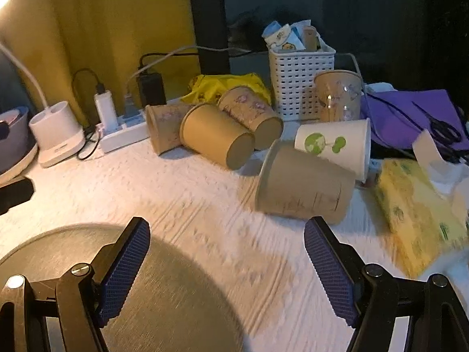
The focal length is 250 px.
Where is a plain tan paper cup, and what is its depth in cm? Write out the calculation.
Location: (298, 184)
Edges: (298, 218), (313, 155)
Apparent size = sqrt((313 - 298)**2 + (218 - 155)**2) = 65 px
Physical size ~ 5.8 cm
Depth = focal length * physical size / apparent size = 250 * 5.8 / 65 = 22.3 cm
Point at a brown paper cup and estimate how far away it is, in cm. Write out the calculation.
Location: (209, 131)
Edges: (185, 116), (251, 154)
Apparent size = sqrt((251 - 185)**2 + (154 - 116)**2) = 76 px
Physical size ~ 9.8 cm
Depth = focal length * physical size / apparent size = 250 * 9.8 / 76 = 32.2 cm
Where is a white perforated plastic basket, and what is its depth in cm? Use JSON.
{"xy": [294, 71], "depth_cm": 35.5}
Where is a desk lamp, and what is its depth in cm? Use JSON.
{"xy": [56, 129], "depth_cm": 38.1}
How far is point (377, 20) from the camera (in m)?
0.61
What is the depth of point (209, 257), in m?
0.21
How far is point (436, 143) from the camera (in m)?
0.26
